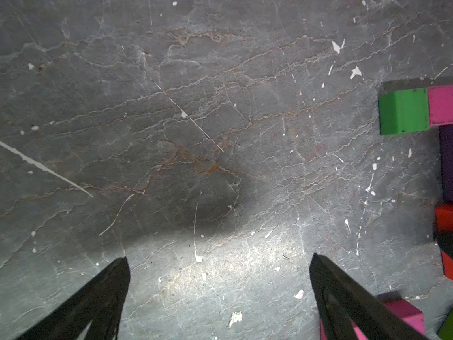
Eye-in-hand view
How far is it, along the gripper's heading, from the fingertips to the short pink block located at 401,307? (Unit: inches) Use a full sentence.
The short pink block located at 401,307 lies ahead of the gripper tips, along the gripper axis, by 1.0 inches.
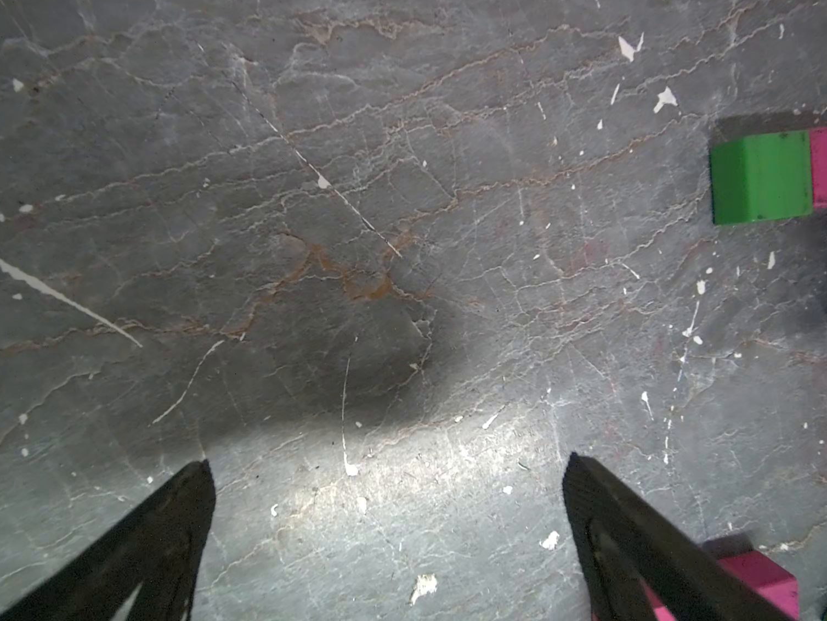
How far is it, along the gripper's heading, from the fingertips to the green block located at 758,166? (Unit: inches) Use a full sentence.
The green block located at 758,166 lies ahead of the gripper tips, along the gripper axis, by 3.1 inches.
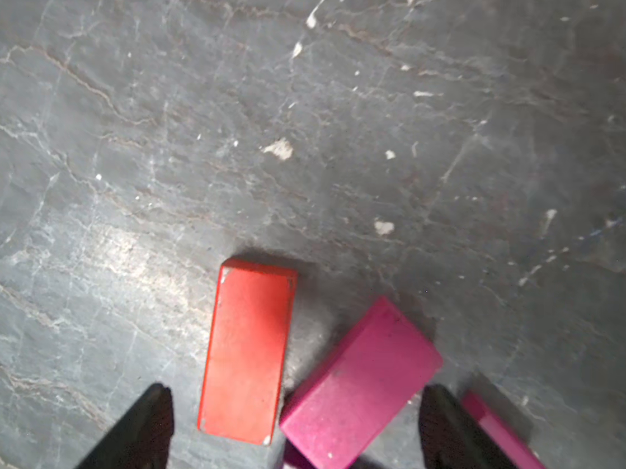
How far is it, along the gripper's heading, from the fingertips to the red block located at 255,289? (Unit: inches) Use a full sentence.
The red block located at 255,289 lies ahead of the gripper tips, along the gripper axis, by 1.8 inches.
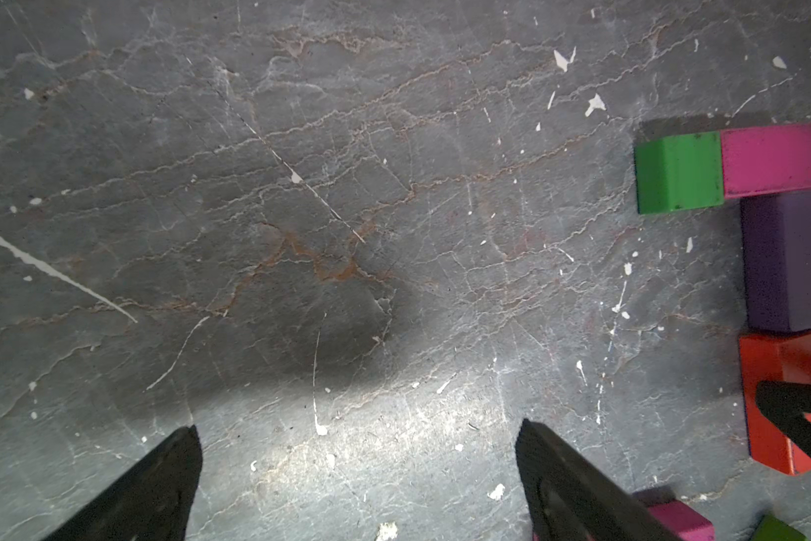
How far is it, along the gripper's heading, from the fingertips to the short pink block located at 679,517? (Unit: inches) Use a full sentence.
The short pink block located at 679,517 lies ahead of the gripper tips, along the gripper axis, by 0.9 inches.
